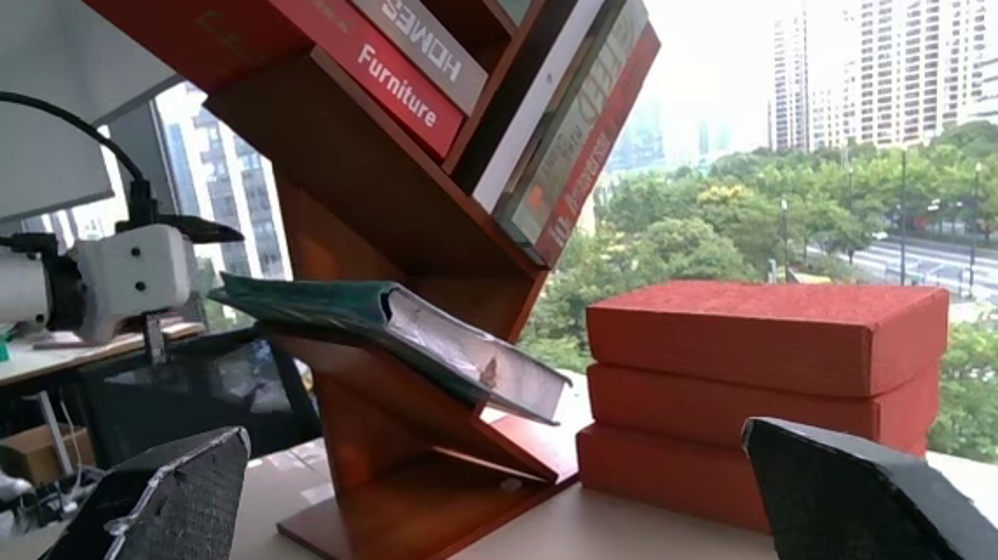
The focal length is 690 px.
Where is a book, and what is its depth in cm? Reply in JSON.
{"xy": [480, 368], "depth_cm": 40.0}
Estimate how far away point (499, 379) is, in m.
0.410
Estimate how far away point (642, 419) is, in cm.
53.6
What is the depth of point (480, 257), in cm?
54.1
